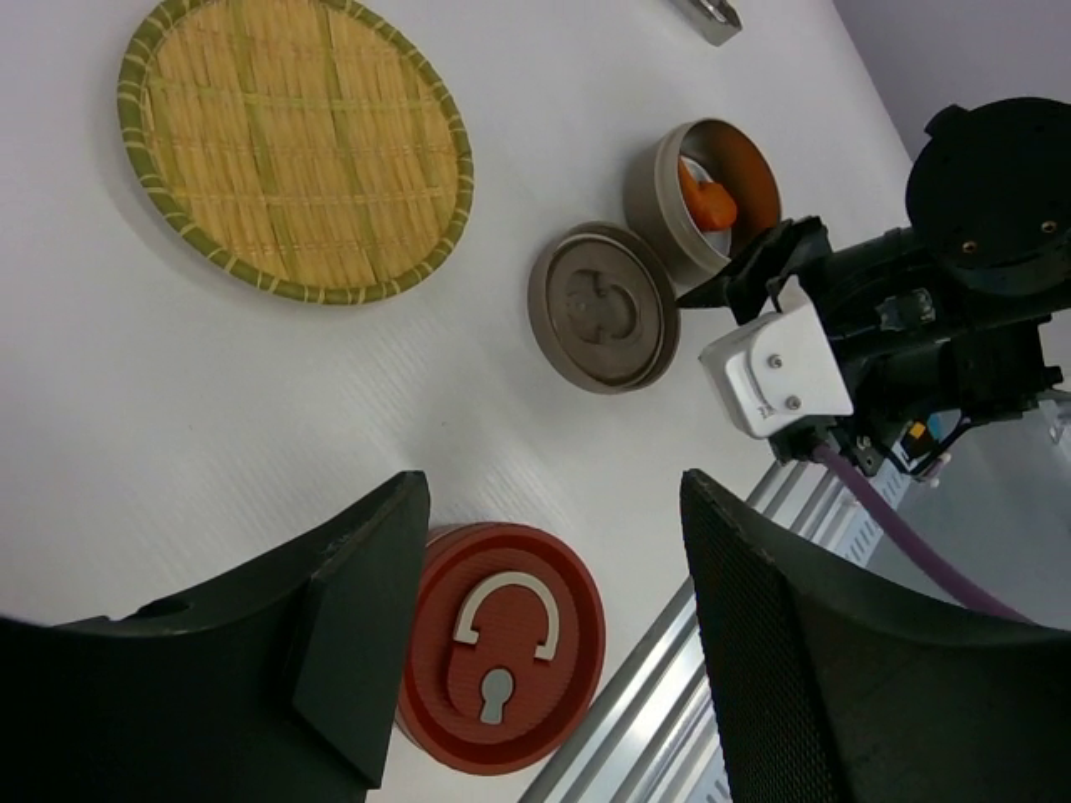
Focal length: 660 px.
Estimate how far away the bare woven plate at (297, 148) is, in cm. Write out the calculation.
Physical size ~ 17.6 cm
Edge pixels: (128, 153), (471, 153)
Size in pixels = 471 - 128 = 343 px
Depth = focal length * physical size / size in pixels = 660 * 17.6 / 343 = 33.9 cm
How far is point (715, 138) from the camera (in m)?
0.49
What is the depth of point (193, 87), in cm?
31.8
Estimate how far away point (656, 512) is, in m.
0.45
